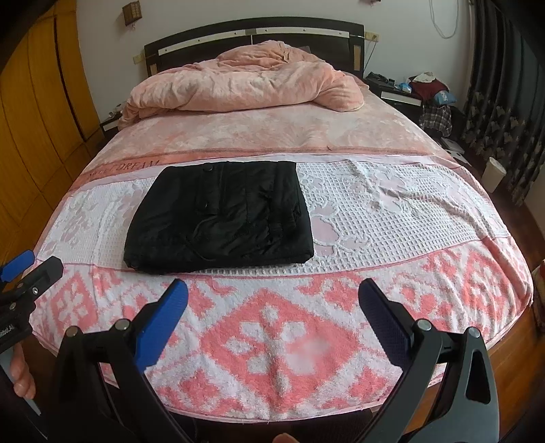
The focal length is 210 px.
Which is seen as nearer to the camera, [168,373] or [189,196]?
[168,373]

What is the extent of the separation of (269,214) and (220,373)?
0.829ft

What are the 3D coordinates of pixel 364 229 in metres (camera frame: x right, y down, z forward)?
(0.176, 0.012, 0.380)

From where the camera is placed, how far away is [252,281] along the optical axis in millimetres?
328

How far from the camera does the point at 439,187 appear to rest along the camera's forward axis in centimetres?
45.7

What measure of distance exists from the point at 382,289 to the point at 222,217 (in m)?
0.287

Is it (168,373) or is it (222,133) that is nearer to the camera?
(168,373)

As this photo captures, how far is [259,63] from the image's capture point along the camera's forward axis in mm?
1071

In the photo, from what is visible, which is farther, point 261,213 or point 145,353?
point 261,213

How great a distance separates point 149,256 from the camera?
0.279 meters

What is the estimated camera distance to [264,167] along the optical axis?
1.219ft

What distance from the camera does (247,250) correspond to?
30.3cm

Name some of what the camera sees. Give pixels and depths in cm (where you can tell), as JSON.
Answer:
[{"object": "white bin", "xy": [494, 174]}, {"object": "cluttered nightstand", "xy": [409, 92], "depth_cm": 129.3}]

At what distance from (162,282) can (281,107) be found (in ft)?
2.779

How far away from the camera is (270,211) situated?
0.334 meters

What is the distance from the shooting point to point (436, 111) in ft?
4.593

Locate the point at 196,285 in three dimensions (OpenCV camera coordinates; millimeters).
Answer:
(-131, 104, 325)

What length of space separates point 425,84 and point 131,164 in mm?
2361
